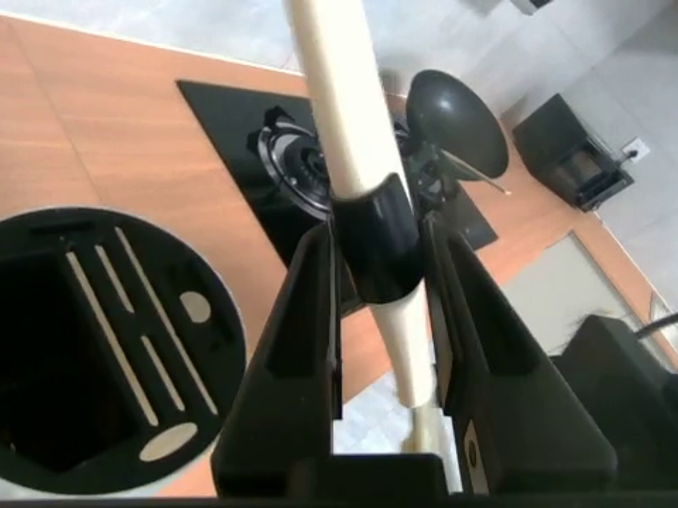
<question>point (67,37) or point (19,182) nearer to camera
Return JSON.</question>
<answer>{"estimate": "point (19,182)"}</answer>
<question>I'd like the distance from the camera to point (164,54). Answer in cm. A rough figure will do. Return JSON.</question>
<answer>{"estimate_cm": 70}</answer>
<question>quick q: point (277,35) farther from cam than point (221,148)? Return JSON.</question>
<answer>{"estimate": true}</answer>
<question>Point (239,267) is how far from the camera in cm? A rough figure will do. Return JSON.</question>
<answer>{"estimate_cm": 57}</answer>
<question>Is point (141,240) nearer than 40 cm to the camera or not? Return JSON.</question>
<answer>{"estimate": true}</answer>
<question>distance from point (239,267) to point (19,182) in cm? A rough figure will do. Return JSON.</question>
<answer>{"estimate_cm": 24}</answer>
